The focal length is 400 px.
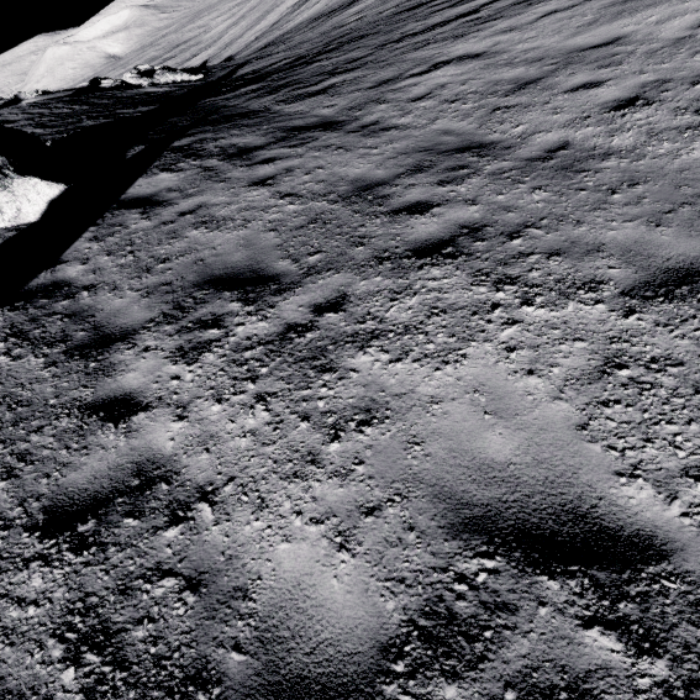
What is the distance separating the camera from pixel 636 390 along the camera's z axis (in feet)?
9.25

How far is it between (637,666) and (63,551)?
3.70m

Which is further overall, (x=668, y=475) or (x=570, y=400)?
(x=570, y=400)

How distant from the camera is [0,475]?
11.8 ft

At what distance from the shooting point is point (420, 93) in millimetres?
8455

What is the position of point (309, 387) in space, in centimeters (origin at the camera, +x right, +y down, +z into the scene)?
(-36, 32, 356)

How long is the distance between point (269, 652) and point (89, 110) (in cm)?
2278

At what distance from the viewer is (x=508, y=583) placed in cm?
233

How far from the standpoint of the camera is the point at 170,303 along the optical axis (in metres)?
4.92

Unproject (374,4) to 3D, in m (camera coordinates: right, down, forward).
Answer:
(1.42, -19.84, 21.76)

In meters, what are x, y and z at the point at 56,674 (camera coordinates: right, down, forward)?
(-1.78, 1.96, 2.52)

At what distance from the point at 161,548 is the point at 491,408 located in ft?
8.65

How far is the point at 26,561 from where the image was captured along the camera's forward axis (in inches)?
120

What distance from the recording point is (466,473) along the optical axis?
9.06 feet

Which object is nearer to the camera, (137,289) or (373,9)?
(137,289)

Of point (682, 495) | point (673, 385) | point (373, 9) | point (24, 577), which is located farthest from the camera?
point (373, 9)

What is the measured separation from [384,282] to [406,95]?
22.0ft

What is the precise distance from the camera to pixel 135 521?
3.12 m

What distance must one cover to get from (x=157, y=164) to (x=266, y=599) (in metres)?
9.55

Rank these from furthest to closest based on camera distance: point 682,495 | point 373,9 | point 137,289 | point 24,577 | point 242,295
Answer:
point 373,9 → point 137,289 → point 242,295 → point 24,577 → point 682,495

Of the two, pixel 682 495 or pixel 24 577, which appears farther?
pixel 24 577

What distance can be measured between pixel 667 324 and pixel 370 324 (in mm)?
2437

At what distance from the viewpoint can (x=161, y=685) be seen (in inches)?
94.5
